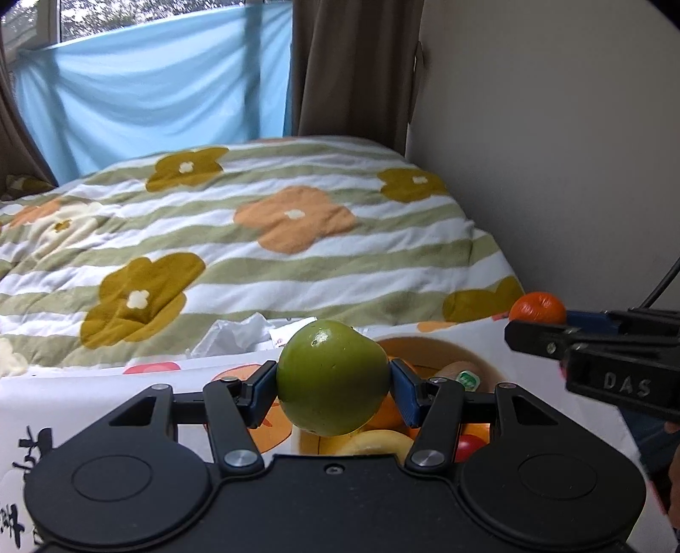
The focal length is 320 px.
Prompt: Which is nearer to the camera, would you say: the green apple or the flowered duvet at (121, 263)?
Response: the green apple

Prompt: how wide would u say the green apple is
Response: 4.8 cm

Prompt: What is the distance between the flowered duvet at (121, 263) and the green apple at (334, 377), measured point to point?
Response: 70.3 cm

